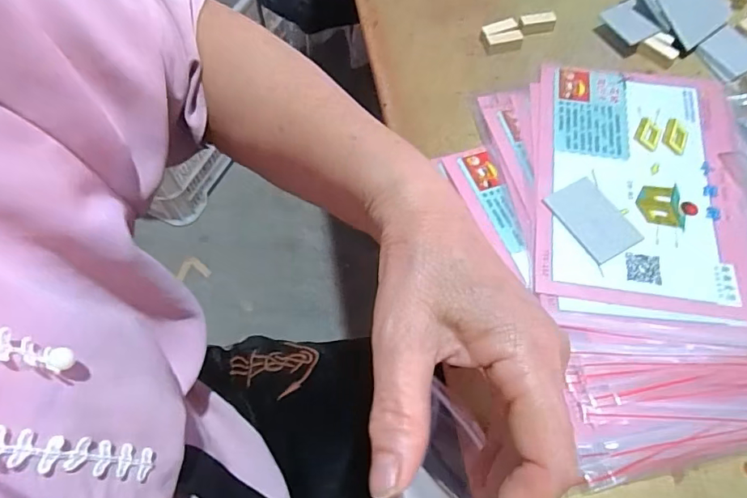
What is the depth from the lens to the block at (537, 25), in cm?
40.9
